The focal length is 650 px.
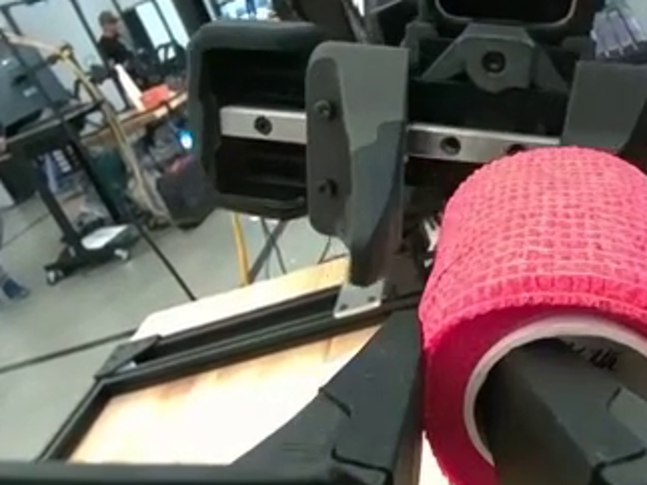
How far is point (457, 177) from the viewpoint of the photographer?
202 millimetres

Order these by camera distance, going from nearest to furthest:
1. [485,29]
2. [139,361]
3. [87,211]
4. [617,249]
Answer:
[617,249] < [485,29] < [139,361] < [87,211]

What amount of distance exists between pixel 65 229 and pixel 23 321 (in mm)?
650

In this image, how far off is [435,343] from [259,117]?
0.134 metres

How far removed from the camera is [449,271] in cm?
10.2

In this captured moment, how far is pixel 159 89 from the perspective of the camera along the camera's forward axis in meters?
4.750

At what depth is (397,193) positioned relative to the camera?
0.153 meters

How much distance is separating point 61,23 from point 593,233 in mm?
5360

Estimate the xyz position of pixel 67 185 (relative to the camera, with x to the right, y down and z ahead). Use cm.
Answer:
(-171.0, -38.8, 456.9)

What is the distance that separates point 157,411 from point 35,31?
4756 millimetres

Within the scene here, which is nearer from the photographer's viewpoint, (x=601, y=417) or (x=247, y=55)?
(x=601, y=417)

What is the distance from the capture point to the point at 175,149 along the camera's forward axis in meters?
4.644

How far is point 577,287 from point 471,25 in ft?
0.445

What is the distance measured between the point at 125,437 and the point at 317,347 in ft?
0.683

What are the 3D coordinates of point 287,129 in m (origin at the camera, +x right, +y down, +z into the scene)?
(-0.011, -0.036, 0.207)

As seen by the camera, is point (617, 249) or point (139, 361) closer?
point (617, 249)

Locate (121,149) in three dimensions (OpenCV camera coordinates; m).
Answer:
(-1.350, -0.632, 4.537)

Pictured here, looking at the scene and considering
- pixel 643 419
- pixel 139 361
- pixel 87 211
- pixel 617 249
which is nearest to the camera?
pixel 643 419

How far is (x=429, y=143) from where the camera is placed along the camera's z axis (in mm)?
194

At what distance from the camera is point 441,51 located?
0.648 ft

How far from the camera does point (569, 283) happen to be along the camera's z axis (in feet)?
0.282

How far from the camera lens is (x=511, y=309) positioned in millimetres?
88

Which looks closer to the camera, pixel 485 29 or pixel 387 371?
pixel 387 371
